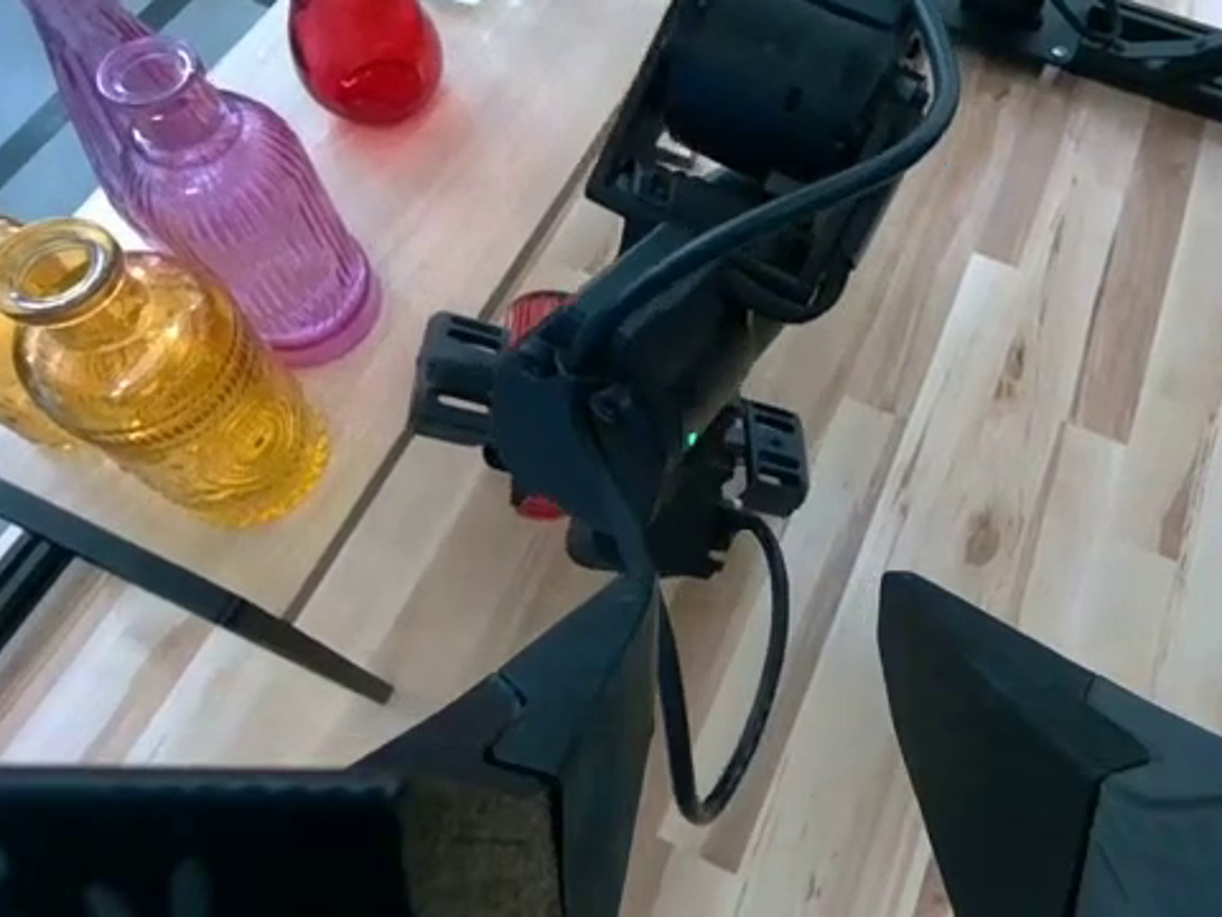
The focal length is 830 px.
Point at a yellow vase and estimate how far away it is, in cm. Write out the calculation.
Position in the image: (148, 370)
Endpoints: (102, 447), (214, 280)
Apparent span = √((214 - 102)² + (447 - 280)²) = 201 px
True span ≈ 6.1 cm
Depth = focal length × true span / apparent span = 830 × 6.1 / 201 = 25.2 cm
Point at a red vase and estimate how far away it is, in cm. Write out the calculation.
Position in the image: (370, 62)
Endpoints: (296, 62), (441, 62)
Apparent span = 441 - 296 = 145 px
True span ≈ 6.5 cm
Depth = focal length × true span / apparent span = 830 × 6.5 / 145 = 37.2 cm
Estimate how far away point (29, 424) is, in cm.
30.7
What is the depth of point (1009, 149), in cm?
61.2
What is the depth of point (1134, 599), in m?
0.478
